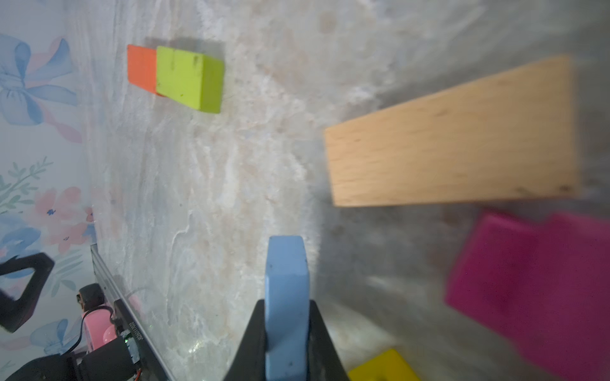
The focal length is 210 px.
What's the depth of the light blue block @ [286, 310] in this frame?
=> roughly 7 centimetres
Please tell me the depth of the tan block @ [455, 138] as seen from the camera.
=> roughly 6 centimetres
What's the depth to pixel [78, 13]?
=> roughly 32 centimetres
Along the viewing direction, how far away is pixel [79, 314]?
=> roughly 54 centimetres
